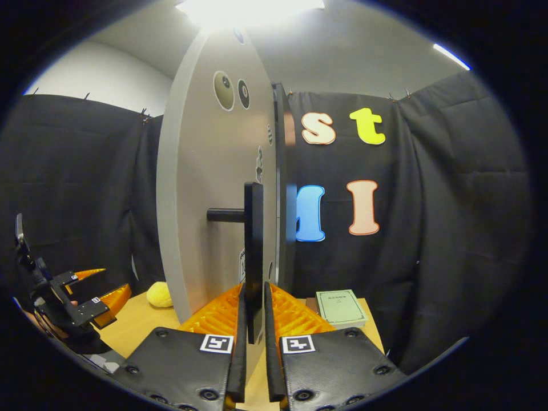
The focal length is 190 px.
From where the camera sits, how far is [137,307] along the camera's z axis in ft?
1.816

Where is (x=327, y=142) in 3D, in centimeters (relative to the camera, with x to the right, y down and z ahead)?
(29.8, -38.2, 90.4)

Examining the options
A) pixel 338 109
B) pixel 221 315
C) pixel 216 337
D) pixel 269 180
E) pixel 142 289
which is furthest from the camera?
pixel 338 109

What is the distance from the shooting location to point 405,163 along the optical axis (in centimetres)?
80.3

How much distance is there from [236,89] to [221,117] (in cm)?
6.3

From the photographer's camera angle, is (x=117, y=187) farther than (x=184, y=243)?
Yes

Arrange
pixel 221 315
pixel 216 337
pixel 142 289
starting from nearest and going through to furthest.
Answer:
pixel 216 337, pixel 221 315, pixel 142 289

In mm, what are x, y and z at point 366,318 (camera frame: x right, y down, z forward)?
(323, 419, 439)

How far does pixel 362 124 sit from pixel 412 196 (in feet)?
1.791

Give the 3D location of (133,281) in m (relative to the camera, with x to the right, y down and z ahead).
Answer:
(-0.801, 0.500, 0.732)

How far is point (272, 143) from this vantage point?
378 millimetres

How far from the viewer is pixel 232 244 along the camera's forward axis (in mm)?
155

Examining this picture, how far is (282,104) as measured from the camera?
0.409 m

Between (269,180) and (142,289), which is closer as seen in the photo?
(269,180)

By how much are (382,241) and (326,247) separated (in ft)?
1.062

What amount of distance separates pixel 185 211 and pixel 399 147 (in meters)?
1.150

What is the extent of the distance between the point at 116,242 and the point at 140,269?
9.61 inches

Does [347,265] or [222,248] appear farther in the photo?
[347,265]

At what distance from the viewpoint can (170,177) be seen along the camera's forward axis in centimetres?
8.4

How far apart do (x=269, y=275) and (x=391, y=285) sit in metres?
0.866

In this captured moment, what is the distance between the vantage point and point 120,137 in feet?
2.550

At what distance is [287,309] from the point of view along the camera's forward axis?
9.5 centimetres

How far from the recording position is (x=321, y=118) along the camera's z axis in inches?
36.29
